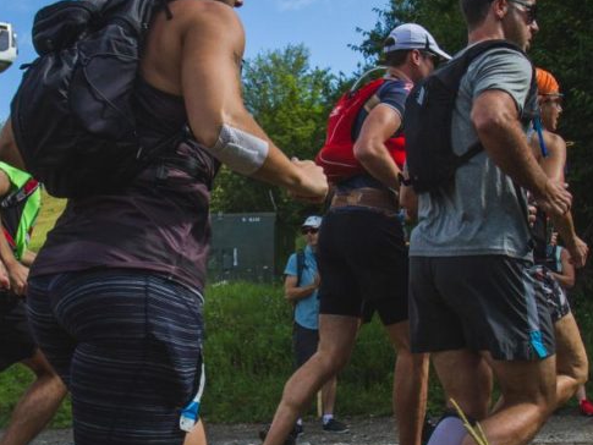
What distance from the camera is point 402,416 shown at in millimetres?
4584

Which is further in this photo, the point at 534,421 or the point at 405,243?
the point at 405,243

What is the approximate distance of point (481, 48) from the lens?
3.71 m

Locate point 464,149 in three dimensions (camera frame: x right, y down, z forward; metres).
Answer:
(0.63, -0.27, 3.76)

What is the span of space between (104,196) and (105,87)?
0.25 metres

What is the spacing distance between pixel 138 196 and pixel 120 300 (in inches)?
10.3

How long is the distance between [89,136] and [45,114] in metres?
0.12

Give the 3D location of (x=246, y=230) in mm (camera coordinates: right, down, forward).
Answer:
(-1686, 262, 33585)

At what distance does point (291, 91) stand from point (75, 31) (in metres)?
68.8

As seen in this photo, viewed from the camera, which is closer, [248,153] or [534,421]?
[248,153]

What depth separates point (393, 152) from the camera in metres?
4.92

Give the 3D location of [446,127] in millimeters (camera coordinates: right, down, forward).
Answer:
(571, -361, 3810)

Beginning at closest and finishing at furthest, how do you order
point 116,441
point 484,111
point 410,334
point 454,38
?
point 116,441, point 484,111, point 410,334, point 454,38

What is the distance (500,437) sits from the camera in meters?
3.49

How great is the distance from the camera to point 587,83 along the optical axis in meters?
13.2

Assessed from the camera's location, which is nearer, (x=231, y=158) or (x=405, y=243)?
(x=231, y=158)

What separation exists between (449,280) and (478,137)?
1.75ft

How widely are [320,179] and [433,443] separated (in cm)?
170

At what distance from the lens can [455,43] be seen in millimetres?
15613

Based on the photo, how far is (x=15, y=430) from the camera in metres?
4.87

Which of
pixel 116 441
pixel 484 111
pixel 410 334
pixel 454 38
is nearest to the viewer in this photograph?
pixel 116 441

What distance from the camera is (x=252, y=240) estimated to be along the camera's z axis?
33.5m

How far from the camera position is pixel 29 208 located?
16.7 feet
